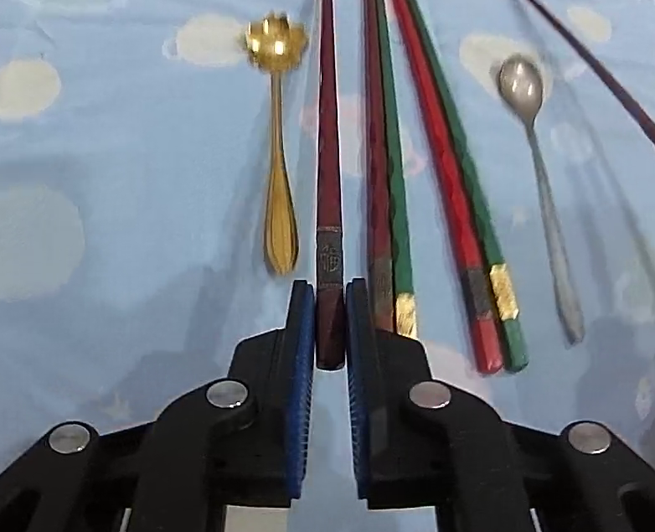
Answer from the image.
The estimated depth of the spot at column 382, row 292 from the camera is 0.178 m.
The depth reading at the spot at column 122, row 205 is 0.176 m.
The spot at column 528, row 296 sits 0.192 m from the camera.
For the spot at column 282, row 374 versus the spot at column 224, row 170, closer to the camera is the spot at column 282, row 374.
